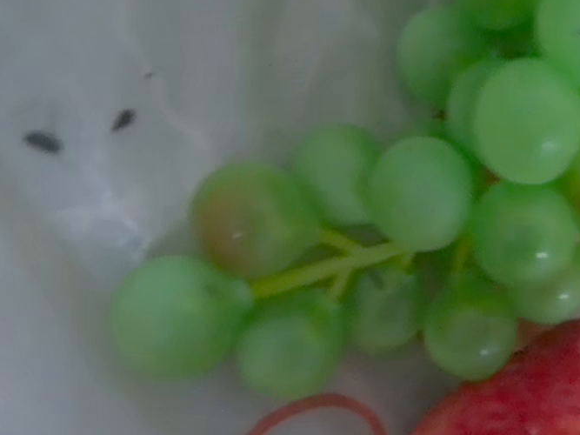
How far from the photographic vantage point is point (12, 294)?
10.8cm

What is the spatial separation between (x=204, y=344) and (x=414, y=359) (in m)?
0.049

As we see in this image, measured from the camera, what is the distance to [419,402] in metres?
0.128

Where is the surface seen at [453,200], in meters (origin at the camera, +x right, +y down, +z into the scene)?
(0.026, -0.003, 0.092)

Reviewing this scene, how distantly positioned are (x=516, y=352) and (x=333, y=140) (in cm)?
5.3

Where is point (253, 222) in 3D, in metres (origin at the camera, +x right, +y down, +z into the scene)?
(-0.004, 0.001, 0.100)

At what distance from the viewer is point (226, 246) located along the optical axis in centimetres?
10.1

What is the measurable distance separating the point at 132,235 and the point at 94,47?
28 millimetres

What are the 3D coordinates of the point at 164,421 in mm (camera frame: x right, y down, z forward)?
(-20, 34, 114)

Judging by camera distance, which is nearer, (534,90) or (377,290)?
(534,90)

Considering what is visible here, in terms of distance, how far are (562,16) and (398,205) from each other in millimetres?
37

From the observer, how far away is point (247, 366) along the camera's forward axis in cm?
10.4

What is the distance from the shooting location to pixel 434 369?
0.423ft

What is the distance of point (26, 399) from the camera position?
0.357ft

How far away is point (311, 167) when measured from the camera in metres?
0.105

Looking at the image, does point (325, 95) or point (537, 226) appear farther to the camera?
point (325, 95)

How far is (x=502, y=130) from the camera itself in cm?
8.4

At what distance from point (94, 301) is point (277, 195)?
0.035 m

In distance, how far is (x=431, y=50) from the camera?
11.2 centimetres

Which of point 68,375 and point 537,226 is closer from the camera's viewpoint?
point 537,226

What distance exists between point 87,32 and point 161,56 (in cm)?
1.0
